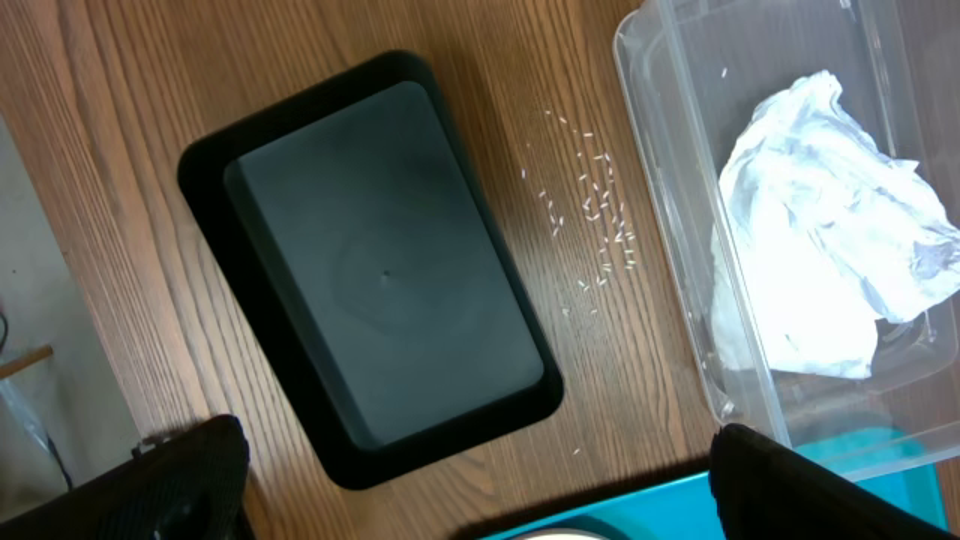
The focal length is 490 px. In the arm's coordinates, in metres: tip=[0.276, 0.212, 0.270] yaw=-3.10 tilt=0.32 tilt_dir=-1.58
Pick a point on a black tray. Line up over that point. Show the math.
Black tray: at (332, 192)
Going straight down, the gripper lands at: (474, 266)
Offset right in the picture ≈ -0.106 m
Offset up in the picture ≈ 0.054 m
Picture right, in the arm's axes = (cos(yaw), sin(yaw)) = (cos(-3.10), sin(-3.10)) = (-0.999, -0.042)
Picture up, in the arm's axes = (-sin(yaw), cos(yaw)) = (0.042, -0.999)
Move = offset right · picture right + offset up · picture up = -0.106 · (-0.999, -0.042) + 0.054 · (0.042, -0.999) = (0.108, -0.049) m
Goal = tip + move = (0.276, 0.212) + (0.108, -0.049) = (0.384, 0.163) m
Length of the move = √(0.108² + (-0.049)²) = 0.119 m
Lined up already (within 0.02 m)? 0.119 ≥ 0.02, so no
